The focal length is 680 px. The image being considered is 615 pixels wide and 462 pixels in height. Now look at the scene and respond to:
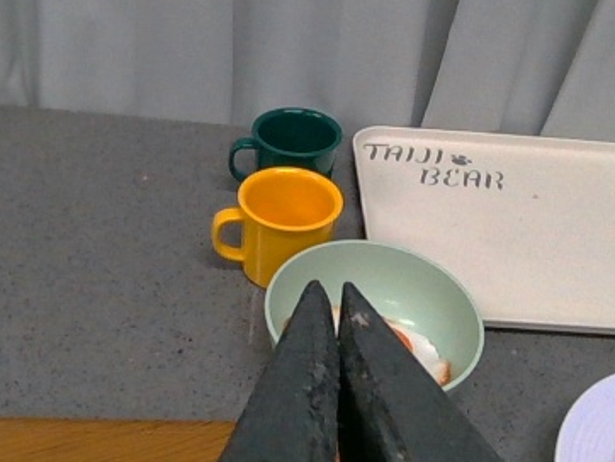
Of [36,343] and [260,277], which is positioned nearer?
[36,343]

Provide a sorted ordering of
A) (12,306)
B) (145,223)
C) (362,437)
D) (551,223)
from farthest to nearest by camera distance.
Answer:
(551,223)
(145,223)
(12,306)
(362,437)

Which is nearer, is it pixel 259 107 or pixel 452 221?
pixel 452 221

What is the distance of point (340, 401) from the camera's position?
87 millimetres

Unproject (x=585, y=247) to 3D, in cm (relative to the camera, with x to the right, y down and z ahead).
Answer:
(23.8, 1.3, 60.2)

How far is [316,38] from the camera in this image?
649 mm

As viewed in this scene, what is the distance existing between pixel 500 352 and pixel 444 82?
288 millimetres

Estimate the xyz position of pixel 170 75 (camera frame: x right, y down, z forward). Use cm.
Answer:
(-13.9, -15.8, 67.1)

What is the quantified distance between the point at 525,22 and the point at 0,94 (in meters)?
0.540

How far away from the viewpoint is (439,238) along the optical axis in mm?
588

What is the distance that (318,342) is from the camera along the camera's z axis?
0.085 metres

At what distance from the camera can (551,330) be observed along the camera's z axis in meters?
0.518

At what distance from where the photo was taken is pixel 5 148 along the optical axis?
643 mm

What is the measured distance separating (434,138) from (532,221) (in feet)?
0.457

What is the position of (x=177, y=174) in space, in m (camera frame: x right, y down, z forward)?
(-0.123, -0.054, 0.632)

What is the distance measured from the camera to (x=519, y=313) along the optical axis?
52.8 centimetres

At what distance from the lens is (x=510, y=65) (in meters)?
0.657

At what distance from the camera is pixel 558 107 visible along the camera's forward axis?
2.263 ft

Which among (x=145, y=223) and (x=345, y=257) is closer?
(x=345, y=257)

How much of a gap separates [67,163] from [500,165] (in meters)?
0.425

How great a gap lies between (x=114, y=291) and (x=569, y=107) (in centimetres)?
47.8

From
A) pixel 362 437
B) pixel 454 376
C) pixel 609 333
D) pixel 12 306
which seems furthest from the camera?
pixel 609 333

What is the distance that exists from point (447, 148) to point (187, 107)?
0.271 metres
